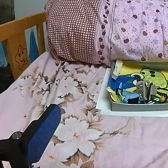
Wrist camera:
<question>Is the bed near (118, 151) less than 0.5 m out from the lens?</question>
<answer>yes</answer>
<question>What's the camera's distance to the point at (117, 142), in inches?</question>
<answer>Maybe 11.7 in.</answer>
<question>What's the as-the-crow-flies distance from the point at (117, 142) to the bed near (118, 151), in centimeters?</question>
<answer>~2.5 cm</answer>
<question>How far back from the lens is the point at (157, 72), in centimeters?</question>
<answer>About 51.3 cm.</answer>
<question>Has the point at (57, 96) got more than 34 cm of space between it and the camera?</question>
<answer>yes</answer>
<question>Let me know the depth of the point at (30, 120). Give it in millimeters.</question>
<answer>That's 351 mm.</answer>
